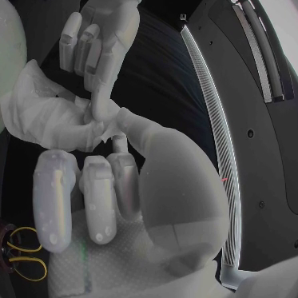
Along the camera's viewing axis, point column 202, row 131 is 126.6 cm out.
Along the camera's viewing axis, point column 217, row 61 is 131.4 cm out.
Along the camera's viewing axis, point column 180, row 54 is 151.7 cm out.
